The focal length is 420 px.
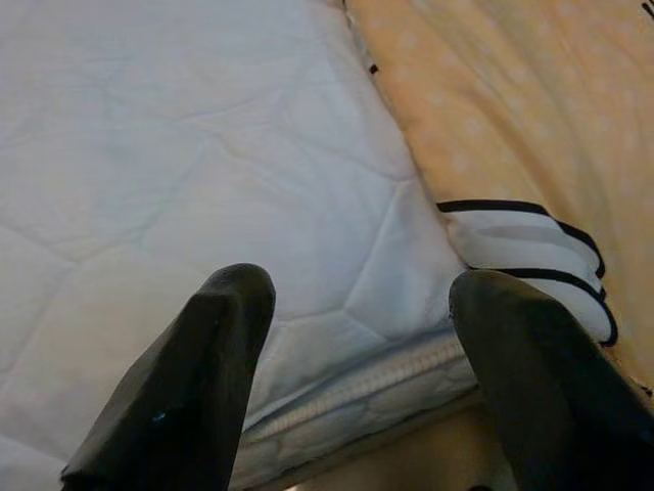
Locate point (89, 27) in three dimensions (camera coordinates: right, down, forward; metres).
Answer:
(-0.181, -0.163, 0.310)

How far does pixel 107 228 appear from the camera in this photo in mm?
229

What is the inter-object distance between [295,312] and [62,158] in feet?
0.55

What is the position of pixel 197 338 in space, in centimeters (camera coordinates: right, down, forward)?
(-2.2, 1.5, 6.8)

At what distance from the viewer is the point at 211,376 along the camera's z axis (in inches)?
2.49

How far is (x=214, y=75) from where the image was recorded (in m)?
0.29

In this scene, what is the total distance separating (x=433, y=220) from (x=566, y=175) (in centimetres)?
8.9

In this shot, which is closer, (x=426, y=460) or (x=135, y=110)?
(x=135, y=110)

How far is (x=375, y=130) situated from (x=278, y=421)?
195 millimetres

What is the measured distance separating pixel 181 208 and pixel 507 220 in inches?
7.41

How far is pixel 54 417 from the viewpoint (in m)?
0.20

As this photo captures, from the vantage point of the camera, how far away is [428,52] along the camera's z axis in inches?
11.23

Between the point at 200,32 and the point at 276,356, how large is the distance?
244mm

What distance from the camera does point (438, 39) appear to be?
0.29m

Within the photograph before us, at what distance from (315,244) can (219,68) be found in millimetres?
151

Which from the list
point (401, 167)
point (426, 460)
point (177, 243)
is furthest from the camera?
point (426, 460)

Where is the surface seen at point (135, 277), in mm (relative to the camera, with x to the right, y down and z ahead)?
(-104, 17, 220)

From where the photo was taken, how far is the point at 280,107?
27.5 cm

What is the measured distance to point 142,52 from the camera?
0.977ft

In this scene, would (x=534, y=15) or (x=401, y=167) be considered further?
(x=534, y=15)

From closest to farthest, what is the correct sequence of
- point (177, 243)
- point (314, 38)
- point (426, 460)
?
point (177, 243)
point (314, 38)
point (426, 460)

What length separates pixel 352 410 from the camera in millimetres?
296

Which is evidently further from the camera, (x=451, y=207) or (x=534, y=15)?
(x=534, y=15)
